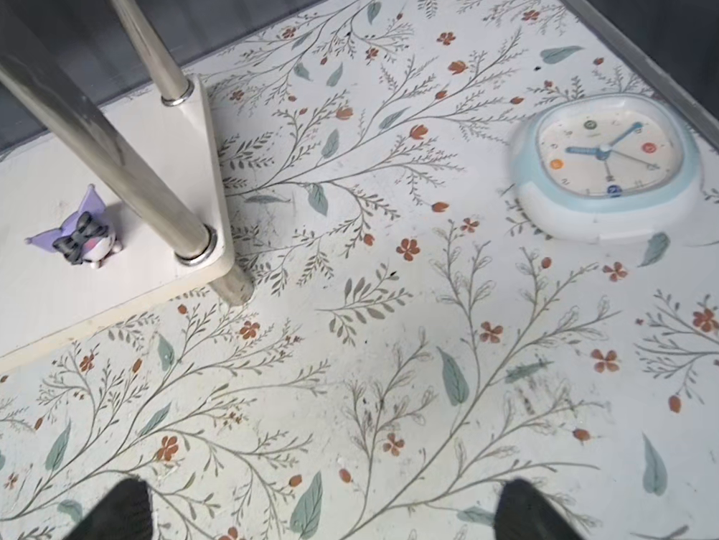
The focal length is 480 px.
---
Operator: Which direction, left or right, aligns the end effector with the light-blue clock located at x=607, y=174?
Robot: right
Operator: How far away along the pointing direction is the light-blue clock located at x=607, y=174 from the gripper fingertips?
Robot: 21.8 cm
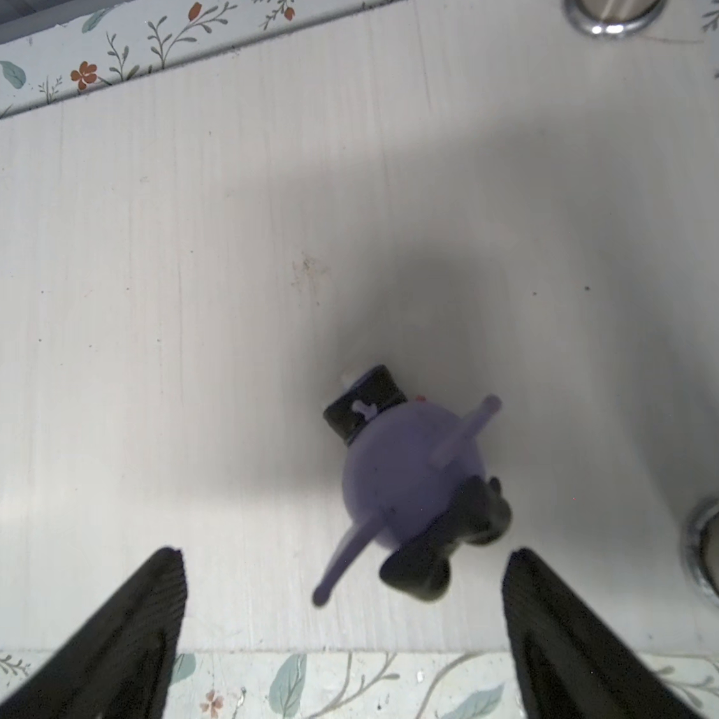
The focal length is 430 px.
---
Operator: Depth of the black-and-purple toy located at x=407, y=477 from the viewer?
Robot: 9.7 cm
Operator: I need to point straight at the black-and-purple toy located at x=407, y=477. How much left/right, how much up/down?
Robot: 1.5 cm to the right and 1.5 cm up
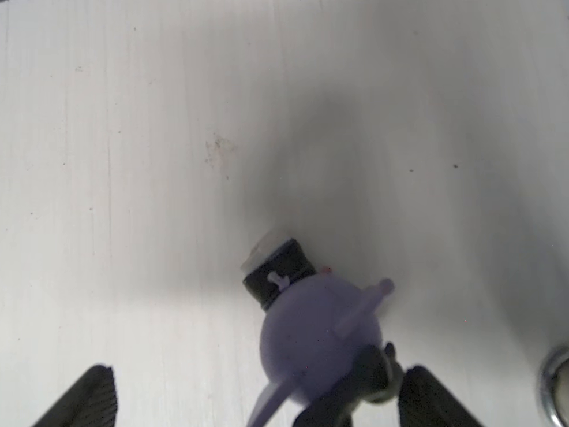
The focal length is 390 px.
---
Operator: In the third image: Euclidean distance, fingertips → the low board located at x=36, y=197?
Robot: 12.6 cm
